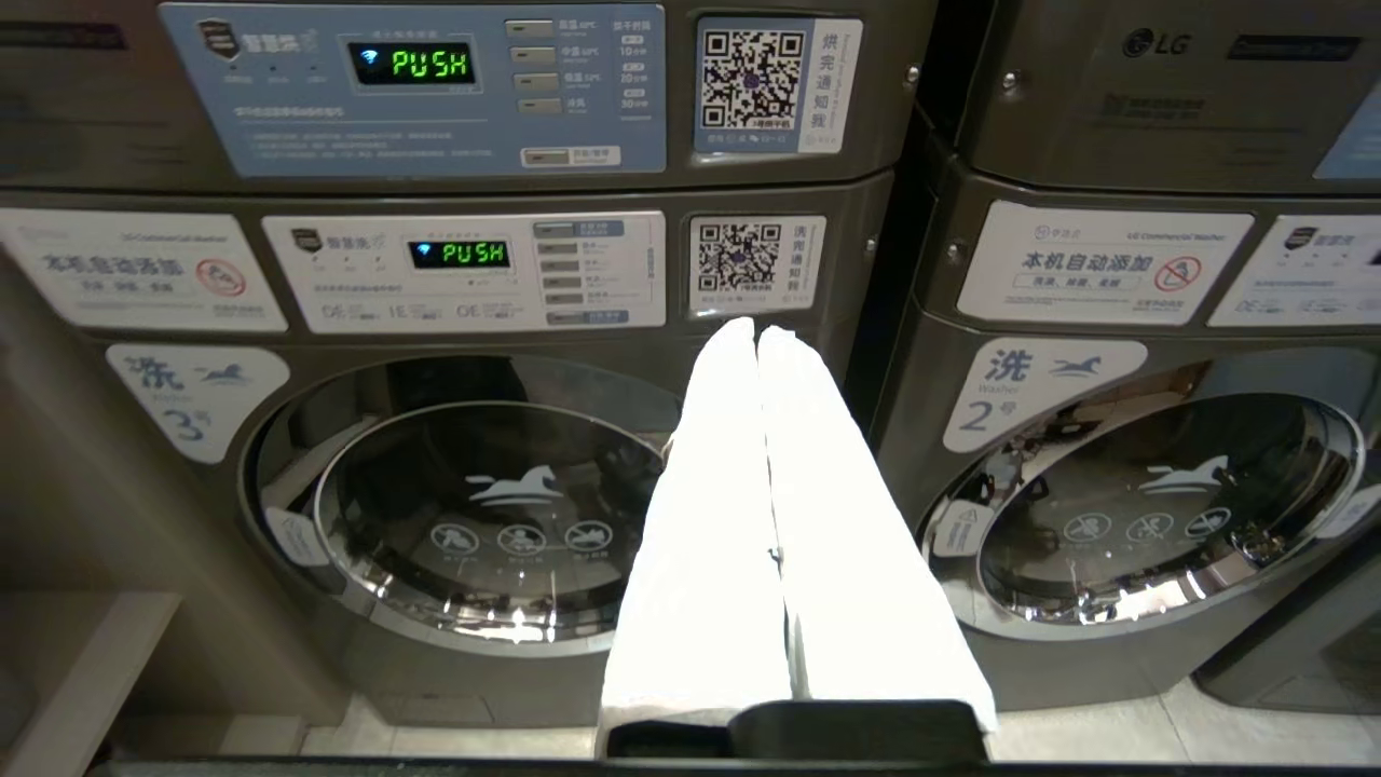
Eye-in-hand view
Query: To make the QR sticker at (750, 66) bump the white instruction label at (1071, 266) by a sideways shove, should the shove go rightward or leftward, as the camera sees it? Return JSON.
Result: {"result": "rightward"}
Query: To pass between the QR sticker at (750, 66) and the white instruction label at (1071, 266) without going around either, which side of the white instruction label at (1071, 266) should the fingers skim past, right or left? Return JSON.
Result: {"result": "left"}
